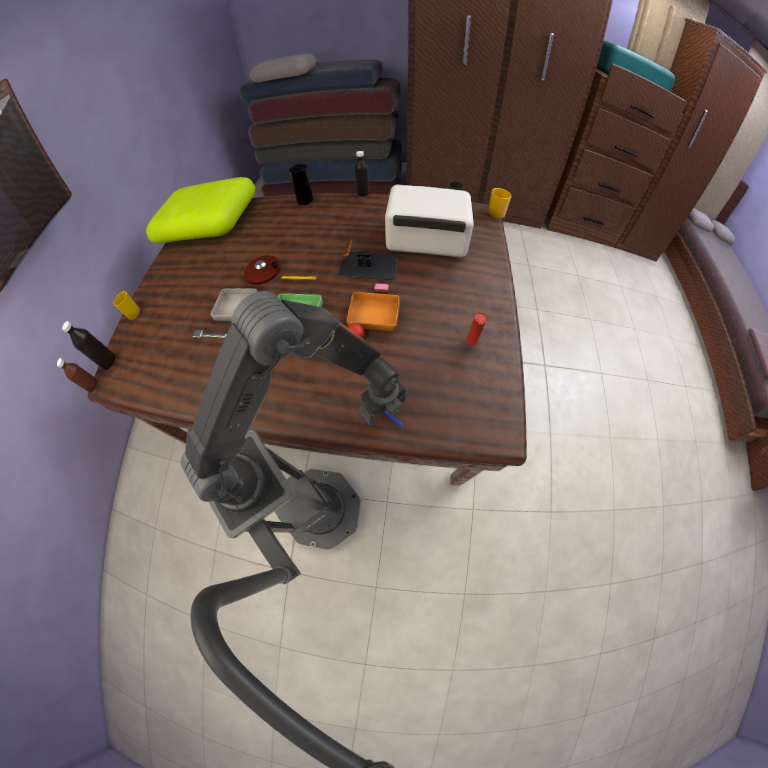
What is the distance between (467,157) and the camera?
1.87 meters

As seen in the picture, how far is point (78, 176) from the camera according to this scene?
0.90 meters

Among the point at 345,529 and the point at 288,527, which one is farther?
the point at 345,529

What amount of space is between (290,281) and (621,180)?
2.46 m

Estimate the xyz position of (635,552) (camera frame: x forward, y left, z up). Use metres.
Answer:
(1.296, -1.406, -0.942)

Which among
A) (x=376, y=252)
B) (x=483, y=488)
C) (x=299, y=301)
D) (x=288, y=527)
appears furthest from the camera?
(x=483, y=488)

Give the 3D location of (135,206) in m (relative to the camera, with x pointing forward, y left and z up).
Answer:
(1.388, 1.500, 1.071)

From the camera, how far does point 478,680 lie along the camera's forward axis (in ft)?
3.58

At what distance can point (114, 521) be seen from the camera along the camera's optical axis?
1.42 meters

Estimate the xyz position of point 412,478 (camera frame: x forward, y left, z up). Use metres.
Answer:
(1.552, -0.138, -0.458)

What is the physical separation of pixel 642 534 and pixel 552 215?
7.794 ft

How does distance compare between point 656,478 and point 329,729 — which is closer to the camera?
point 329,729

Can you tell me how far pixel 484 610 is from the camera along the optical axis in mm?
1258

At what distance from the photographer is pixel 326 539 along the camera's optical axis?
139.1 cm

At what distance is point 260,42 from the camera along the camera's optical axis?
1594mm

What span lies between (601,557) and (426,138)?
2758mm

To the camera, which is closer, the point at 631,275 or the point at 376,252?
the point at 376,252

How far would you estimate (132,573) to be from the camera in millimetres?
1295

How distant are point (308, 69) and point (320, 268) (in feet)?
5.58

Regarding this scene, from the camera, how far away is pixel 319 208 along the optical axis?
128.7 cm

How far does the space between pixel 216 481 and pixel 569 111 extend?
8.369ft

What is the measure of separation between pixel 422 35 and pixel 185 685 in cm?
386.7

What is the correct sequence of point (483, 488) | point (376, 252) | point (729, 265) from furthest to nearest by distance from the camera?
point (729, 265), point (483, 488), point (376, 252)
